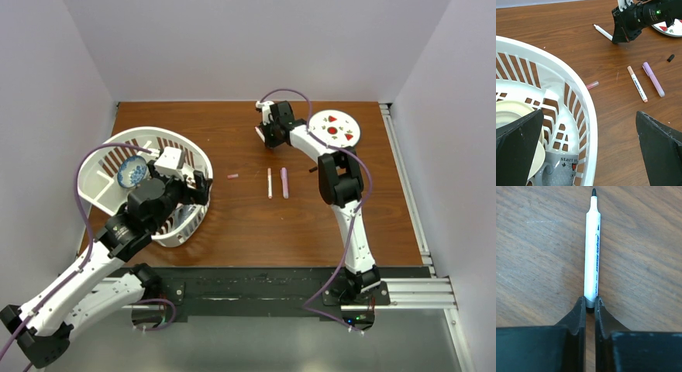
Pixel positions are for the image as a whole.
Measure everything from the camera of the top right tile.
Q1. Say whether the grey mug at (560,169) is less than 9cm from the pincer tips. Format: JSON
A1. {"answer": false}

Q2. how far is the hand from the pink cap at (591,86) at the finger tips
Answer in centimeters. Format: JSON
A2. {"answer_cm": 30.3}

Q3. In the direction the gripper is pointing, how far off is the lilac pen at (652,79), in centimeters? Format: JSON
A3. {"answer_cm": 25.6}

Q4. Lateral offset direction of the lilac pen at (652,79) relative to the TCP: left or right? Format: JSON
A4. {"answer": "right"}

